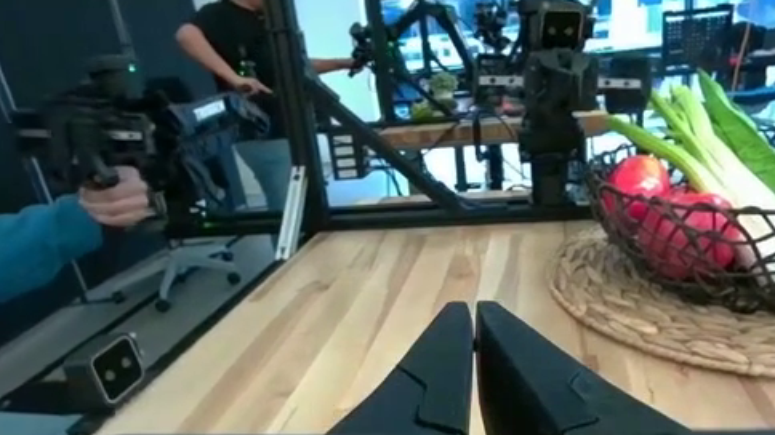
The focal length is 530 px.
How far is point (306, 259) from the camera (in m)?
0.691
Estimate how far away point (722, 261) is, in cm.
41.8
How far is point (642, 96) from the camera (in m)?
0.534
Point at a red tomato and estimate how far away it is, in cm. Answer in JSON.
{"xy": [686, 250], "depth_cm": 42.9}
